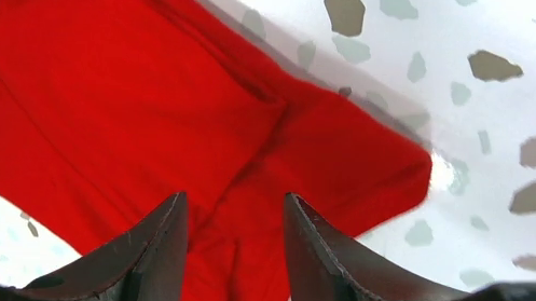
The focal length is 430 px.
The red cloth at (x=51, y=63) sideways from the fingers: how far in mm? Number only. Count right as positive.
-100
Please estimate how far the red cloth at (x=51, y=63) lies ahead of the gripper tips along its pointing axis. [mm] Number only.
101
